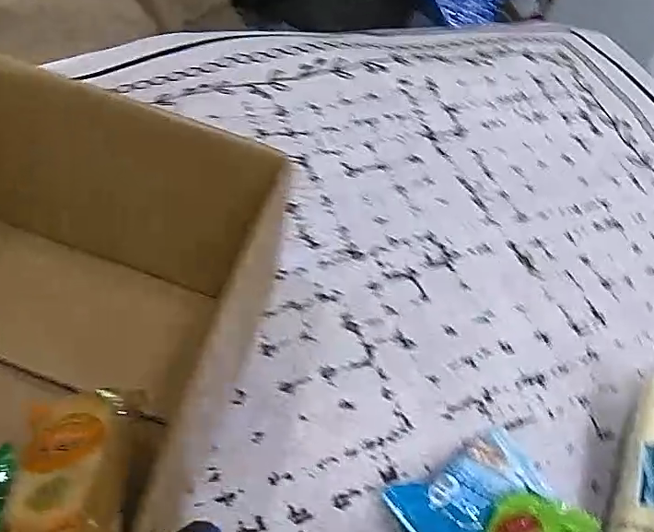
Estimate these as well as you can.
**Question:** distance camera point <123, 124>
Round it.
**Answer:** I'd say 26 centimeters.

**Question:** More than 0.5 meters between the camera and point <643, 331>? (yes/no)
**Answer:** no

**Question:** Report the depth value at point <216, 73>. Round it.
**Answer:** Close to 43 centimeters.

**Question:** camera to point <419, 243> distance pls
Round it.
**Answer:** Around 36 centimeters.

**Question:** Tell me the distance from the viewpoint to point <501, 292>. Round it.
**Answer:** Point <501, 292> sits about 34 centimeters away.

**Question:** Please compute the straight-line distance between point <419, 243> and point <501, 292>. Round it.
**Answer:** Close to 5 centimeters.

